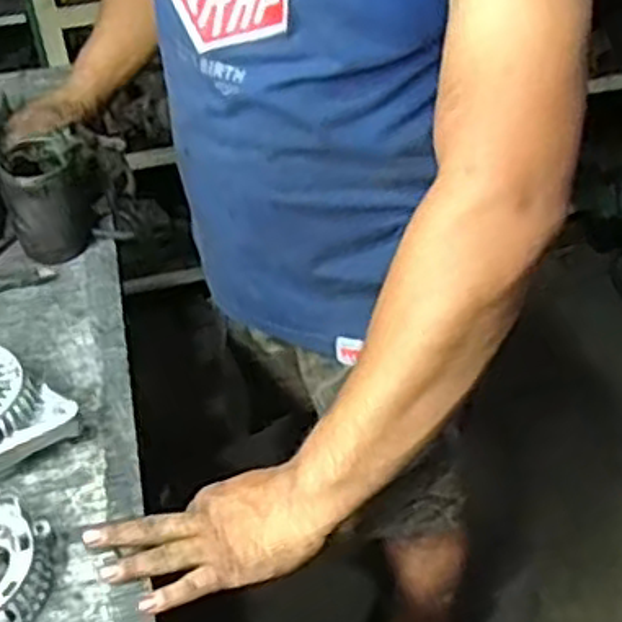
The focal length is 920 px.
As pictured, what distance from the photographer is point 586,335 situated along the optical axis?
2.080 meters

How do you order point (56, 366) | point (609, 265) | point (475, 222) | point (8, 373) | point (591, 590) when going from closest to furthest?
point (475, 222)
point (8, 373)
point (56, 366)
point (591, 590)
point (609, 265)

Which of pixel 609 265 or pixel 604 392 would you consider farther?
pixel 609 265

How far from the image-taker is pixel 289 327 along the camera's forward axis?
0.959 metres

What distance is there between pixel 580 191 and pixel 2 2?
1341 mm

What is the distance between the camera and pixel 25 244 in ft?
3.124

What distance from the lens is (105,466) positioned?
77.3 cm

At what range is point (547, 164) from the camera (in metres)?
0.617

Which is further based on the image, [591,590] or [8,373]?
[591,590]

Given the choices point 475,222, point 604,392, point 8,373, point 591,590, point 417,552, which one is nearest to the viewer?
point 475,222

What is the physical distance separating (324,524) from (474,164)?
0.904ft

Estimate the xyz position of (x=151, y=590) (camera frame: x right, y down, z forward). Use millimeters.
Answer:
(-122, 212, 687)

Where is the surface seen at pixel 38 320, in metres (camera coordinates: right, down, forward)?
(-0.273, 0.010, 0.911)

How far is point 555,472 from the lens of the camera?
1811 mm

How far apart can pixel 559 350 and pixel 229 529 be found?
5.030 ft

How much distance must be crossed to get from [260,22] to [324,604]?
1097mm

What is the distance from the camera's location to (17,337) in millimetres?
893

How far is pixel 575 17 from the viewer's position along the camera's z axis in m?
0.617

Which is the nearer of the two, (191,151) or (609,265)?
(191,151)

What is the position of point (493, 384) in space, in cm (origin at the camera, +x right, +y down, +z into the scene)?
(39.5, 16.0, 200.1)

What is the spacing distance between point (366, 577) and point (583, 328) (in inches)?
33.27

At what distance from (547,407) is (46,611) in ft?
4.860

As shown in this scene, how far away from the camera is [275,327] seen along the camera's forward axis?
97.4cm
